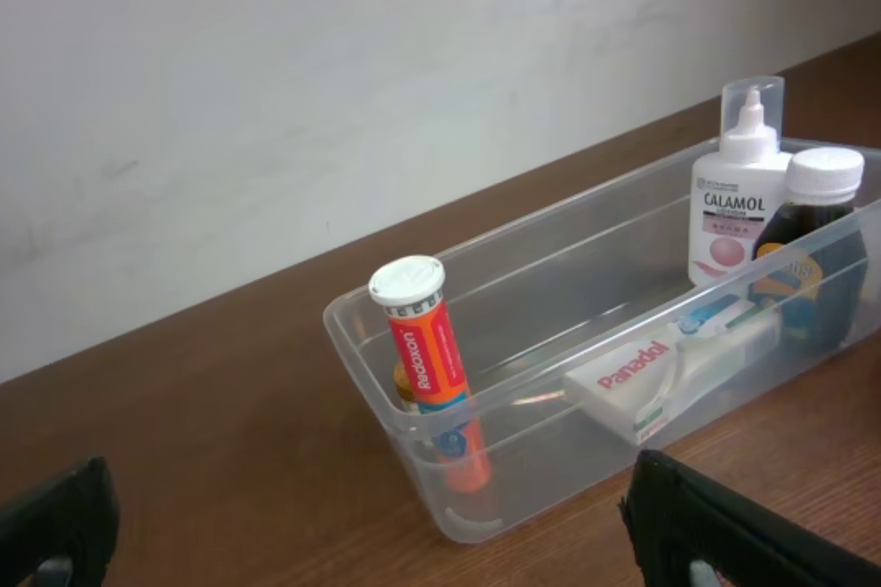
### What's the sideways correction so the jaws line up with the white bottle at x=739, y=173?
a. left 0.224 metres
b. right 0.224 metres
b

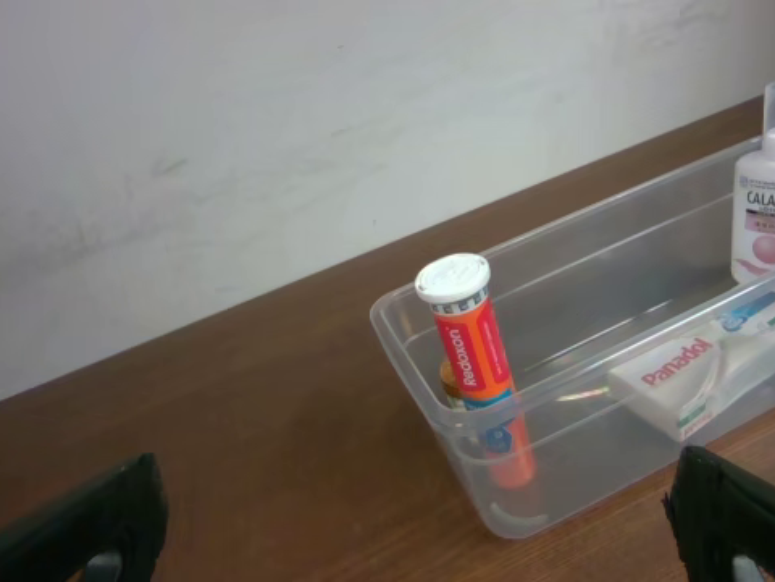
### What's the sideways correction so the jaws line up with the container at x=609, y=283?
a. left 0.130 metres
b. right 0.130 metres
b

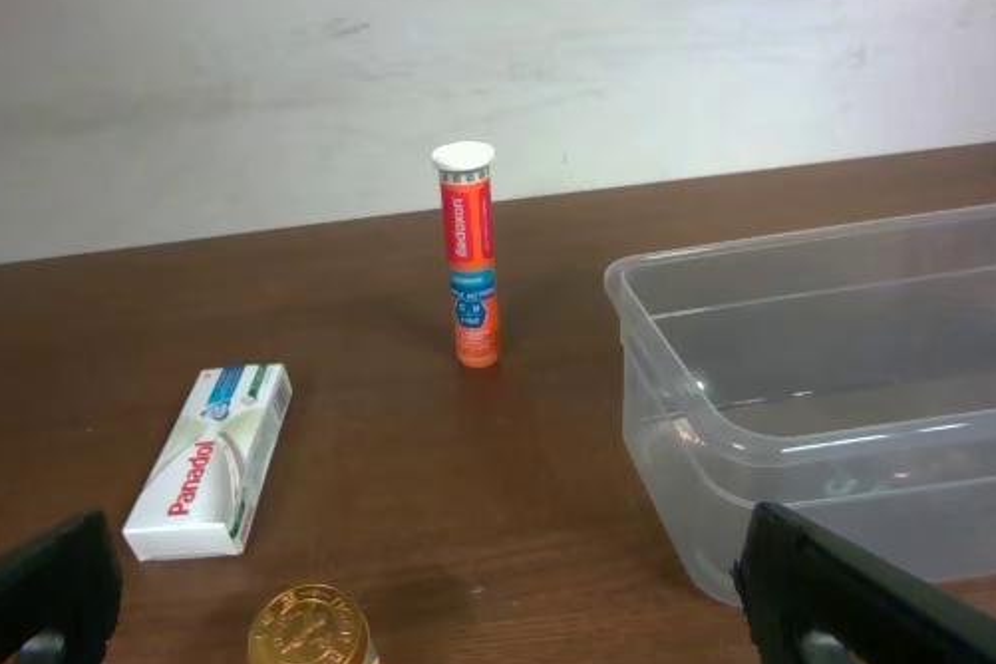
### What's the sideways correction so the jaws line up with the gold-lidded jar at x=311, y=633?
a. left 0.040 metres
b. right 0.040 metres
a

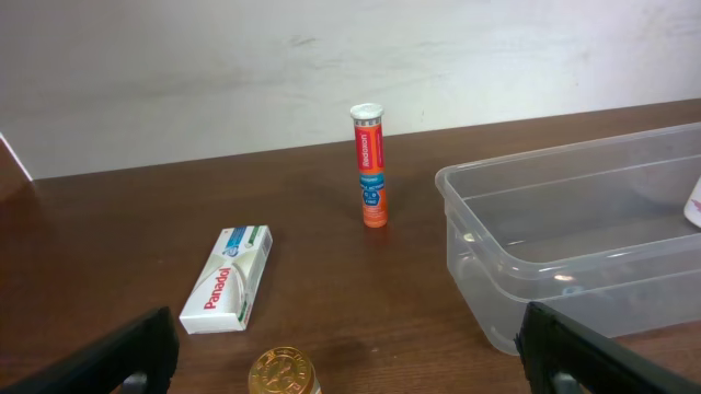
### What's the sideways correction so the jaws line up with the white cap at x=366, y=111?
Right 0.014 metres.

